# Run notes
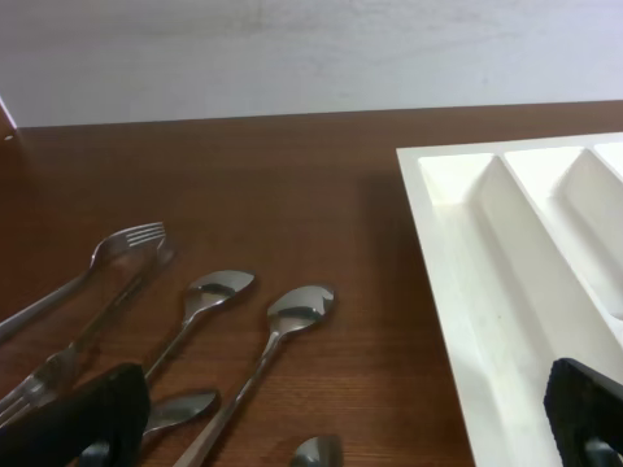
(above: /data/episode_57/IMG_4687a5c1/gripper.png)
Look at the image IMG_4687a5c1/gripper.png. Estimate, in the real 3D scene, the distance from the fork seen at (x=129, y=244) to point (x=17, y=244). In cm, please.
12cm
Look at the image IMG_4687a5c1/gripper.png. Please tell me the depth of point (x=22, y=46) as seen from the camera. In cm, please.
61cm
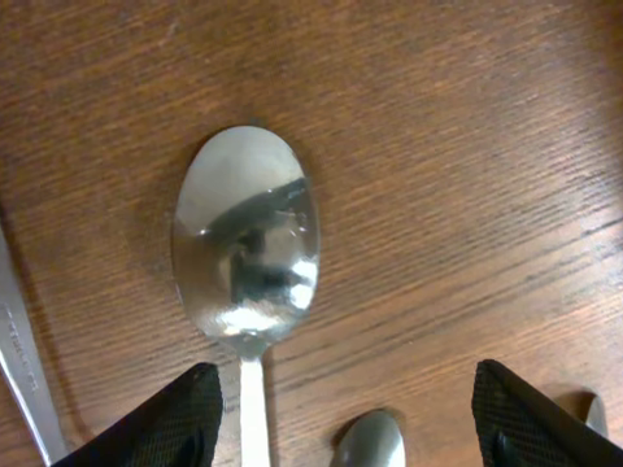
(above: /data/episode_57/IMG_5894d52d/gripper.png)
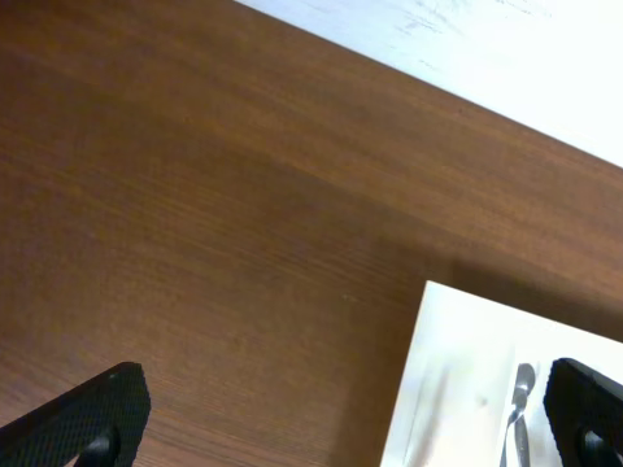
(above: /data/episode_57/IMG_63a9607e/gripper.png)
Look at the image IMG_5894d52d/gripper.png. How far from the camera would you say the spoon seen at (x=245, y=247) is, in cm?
12cm
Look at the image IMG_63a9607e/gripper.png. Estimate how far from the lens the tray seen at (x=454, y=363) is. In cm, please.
39cm
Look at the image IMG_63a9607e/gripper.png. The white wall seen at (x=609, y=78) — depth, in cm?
35cm
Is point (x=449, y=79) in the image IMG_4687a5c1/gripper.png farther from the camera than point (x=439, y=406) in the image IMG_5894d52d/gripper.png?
yes
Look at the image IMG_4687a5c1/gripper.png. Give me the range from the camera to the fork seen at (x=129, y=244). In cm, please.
42cm
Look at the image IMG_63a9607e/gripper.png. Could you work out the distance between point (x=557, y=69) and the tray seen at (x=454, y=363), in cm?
29cm
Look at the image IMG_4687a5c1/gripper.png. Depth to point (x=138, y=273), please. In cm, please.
38cm
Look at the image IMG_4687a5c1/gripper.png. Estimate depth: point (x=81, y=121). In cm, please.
67cm
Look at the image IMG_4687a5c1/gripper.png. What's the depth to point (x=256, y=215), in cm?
43cm
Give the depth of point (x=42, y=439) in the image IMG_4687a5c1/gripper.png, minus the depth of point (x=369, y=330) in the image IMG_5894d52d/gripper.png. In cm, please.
-8cm
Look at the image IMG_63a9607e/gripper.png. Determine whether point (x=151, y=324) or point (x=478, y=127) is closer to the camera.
point (x=151, y=324)
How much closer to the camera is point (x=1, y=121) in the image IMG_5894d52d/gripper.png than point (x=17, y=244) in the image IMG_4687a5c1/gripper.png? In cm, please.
32cm
